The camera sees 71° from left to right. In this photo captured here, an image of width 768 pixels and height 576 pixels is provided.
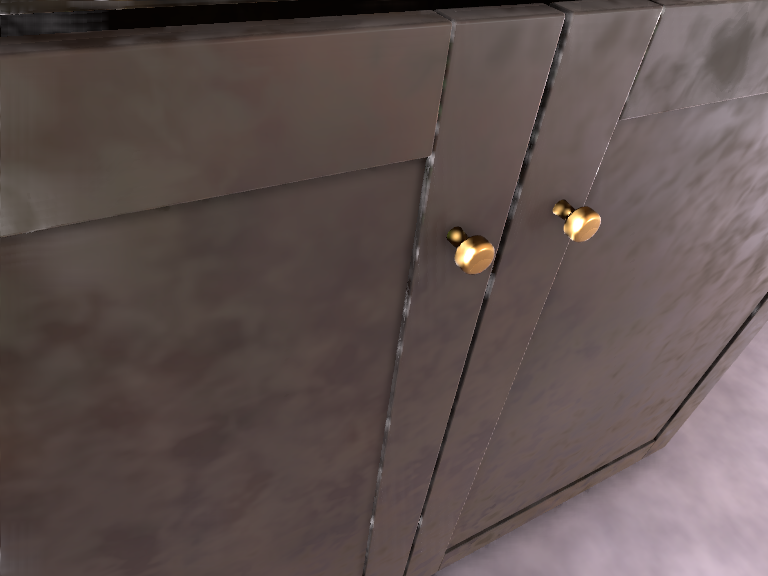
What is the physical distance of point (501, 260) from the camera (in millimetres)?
390

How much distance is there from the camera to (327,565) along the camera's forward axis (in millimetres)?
637

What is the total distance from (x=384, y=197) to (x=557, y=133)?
118 millimetres

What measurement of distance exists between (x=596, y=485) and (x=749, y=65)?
0.875 m

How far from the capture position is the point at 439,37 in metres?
0.250

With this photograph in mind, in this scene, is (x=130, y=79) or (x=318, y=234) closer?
(x=130, y=79)

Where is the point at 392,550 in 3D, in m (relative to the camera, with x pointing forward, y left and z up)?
(0.697, -0.011, -0.341)

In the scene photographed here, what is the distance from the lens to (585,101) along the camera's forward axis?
324 millimetres

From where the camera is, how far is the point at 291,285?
0.315 m

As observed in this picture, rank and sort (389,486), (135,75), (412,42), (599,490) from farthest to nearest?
(599,490)
(389,486)
(412,42)
(135,75)

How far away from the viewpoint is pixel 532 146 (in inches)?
12.97

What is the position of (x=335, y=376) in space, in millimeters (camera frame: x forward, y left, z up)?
(395, 36, -65)

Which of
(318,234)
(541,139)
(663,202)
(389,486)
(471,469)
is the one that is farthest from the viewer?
(471,469)

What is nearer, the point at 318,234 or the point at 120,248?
the point at 120,248

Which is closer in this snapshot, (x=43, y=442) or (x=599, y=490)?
(x=43, y=442)

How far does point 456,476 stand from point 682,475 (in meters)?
0.701

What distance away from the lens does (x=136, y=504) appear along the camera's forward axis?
0.381m

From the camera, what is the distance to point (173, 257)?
0.265m

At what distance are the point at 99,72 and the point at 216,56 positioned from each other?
1.67 inches

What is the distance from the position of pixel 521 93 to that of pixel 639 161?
158mm

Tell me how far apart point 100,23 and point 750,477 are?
134.1 centimetres

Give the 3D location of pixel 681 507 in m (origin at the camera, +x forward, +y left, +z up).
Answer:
(1.029, -0.571, -0.421)

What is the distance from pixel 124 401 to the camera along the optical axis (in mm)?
312
